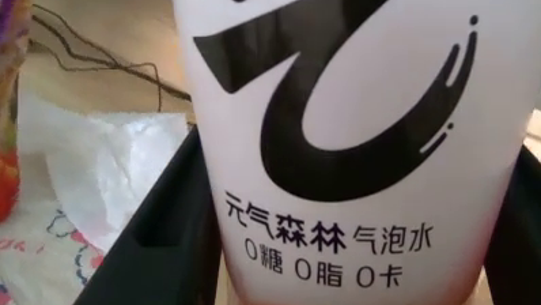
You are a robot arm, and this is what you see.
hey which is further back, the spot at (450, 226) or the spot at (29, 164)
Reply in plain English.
The spot at (29, 164) sits farther back.
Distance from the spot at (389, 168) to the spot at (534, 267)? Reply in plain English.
They're about 3 cm apart.
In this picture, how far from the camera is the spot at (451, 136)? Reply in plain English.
Roughly 6 cm.
